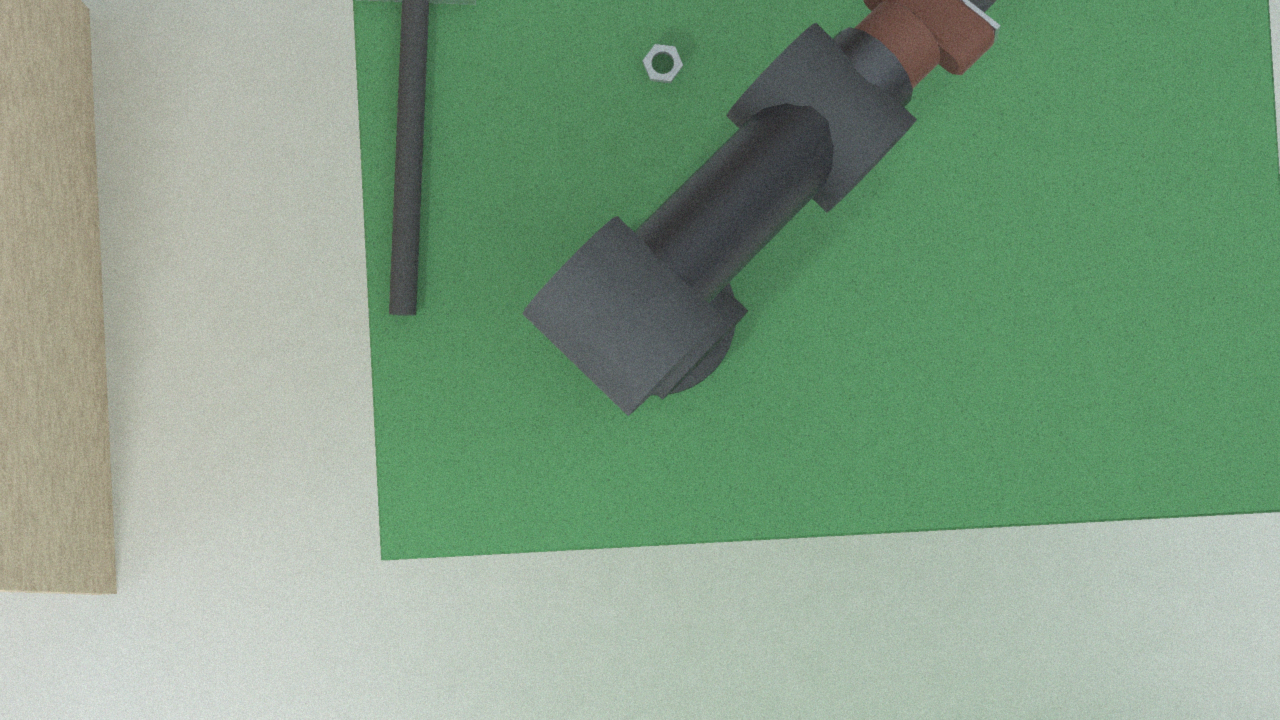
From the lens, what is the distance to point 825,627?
4778 mm

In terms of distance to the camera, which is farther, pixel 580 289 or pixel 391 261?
pixel 391 261

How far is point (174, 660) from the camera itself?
4.776 metres

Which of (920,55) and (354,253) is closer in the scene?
(920,55)

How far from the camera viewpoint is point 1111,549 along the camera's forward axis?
15.692 feet

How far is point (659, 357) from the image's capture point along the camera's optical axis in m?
3.525

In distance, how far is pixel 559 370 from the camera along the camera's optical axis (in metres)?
4.048

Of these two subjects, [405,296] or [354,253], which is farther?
[354,253]

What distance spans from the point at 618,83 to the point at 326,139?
2.663ft

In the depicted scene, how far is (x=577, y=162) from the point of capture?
4.058 metres

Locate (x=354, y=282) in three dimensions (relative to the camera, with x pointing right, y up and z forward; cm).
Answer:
(-30.9, 8.4, 479.9)

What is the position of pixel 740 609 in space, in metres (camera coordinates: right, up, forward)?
(0.108, -0.269, 4.779)

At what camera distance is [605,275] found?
3528mm

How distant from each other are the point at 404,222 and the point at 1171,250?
70.1 centimetres

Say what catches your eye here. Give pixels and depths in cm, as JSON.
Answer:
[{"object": "nut", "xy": [669, 52], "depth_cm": 404.7}]

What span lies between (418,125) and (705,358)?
337 millimetres

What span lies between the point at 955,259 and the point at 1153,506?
0.946 feet

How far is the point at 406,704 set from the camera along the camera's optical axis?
477.4 cm
